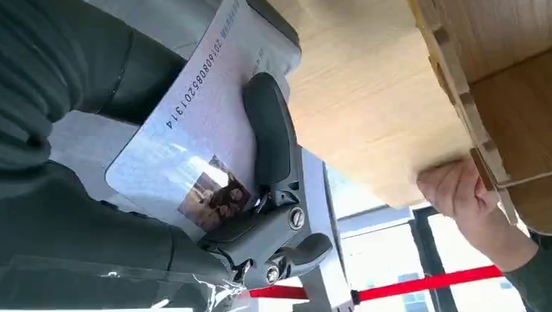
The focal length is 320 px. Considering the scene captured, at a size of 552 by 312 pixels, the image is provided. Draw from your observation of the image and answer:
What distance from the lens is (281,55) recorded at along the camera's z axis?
17.4 centimetres

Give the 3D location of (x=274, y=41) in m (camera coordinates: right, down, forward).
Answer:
(-0.001, -0.060, 0.168)

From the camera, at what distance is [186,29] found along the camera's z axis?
14.9 centimetres

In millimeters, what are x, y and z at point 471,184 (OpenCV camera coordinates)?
(239, 35, 388)

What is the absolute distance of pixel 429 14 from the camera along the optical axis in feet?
0.29

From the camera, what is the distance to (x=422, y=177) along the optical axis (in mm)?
438

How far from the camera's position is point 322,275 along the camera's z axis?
1102 millimetres

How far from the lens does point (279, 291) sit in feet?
3.57

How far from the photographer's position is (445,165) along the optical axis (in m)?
0.42

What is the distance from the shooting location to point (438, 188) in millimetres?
416

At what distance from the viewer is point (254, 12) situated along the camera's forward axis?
0.519ft
